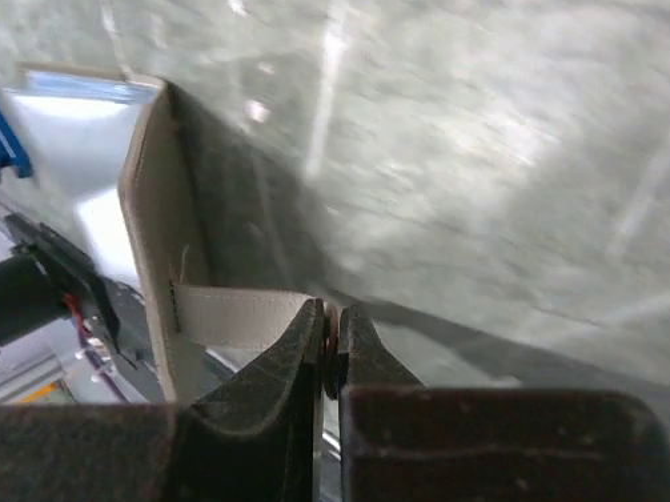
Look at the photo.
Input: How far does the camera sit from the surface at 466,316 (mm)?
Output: About 130 mm from the camera.
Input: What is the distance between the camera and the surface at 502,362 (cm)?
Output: Close to 13 cm.
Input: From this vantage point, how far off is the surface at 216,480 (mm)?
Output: About 38 mm.
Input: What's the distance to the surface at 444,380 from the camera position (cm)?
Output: The depth is 15 cm.
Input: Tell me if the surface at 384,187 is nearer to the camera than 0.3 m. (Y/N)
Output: Y
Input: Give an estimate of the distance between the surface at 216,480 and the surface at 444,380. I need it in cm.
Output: I'd say 12 cm.
